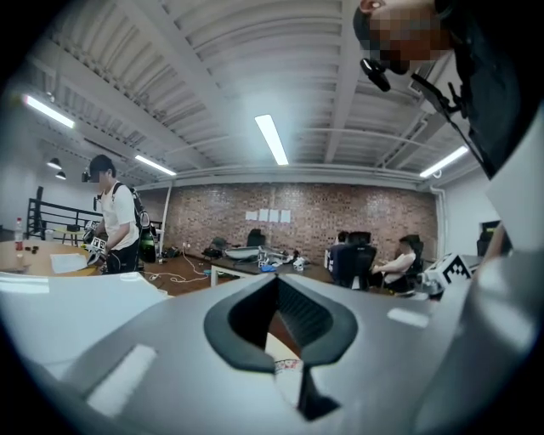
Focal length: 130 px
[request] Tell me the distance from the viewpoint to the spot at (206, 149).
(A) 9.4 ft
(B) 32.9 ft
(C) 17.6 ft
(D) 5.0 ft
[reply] A
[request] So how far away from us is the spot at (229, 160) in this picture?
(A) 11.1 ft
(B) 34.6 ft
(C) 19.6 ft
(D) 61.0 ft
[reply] A
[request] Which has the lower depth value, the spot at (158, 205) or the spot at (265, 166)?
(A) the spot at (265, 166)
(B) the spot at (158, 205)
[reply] A
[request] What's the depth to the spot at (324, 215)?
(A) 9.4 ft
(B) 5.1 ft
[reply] A
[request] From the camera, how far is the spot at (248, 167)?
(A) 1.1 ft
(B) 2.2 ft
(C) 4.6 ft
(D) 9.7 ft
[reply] D
